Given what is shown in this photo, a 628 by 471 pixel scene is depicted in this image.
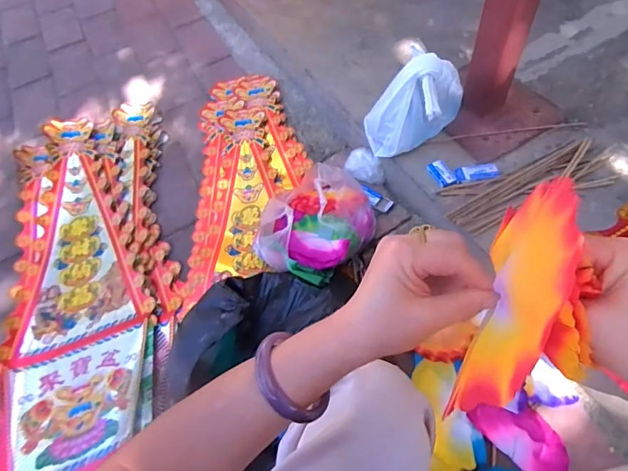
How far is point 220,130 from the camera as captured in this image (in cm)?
123.0

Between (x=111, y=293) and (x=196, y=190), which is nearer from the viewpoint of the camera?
(x=111, y=293)

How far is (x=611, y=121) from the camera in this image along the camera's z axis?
957mm

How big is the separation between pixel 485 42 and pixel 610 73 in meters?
0.462

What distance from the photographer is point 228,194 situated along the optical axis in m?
1.111

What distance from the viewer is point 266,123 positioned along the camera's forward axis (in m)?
1.208

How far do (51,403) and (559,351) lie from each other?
950 millimetres

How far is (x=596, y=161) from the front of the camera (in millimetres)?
873

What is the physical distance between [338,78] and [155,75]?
68.8 centimetres

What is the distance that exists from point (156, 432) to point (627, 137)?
1.088m

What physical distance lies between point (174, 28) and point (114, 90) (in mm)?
383

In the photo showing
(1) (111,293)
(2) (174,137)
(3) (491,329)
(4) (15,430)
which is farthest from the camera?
(2) (174,137)

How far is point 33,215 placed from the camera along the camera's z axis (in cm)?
114.7

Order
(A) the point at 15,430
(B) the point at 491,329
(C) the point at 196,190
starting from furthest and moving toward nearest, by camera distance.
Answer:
(C) the point at 196,190 > (A) the point at 15,430 > (B) the point at 491,329

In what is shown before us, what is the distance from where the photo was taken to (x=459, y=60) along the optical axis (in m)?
1.125

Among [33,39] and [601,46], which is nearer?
[601,46]

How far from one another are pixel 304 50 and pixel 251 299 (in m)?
0.843

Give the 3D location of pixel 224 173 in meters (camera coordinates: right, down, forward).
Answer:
(-0.239, -0.174, 1.149)

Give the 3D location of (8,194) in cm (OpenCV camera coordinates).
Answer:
(-82.3, -11.9, 119.6)

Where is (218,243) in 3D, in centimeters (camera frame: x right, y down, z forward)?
(-22.5, 1.2, 103.9)

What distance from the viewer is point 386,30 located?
48.94 inches

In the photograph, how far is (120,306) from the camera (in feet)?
3.236

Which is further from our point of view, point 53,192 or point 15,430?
point 53,192
